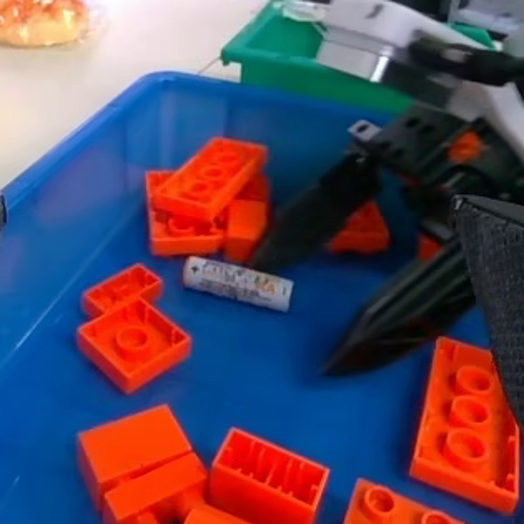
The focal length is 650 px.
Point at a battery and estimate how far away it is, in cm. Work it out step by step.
Position in the image: (237, 283)
Endpoints: (184, 269), (290, 297)
Apparent span = √((290 − 184)² + (297 − 269)²) = 110 px
Actual span ≈ 4.7 cm
Distance from the camera = focal length × actual span ÷ apparent span = 650 × 4.7 ÷ 110 = 27.8 cm
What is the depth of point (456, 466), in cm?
20.2
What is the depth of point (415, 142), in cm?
25.4
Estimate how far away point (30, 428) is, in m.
0.221
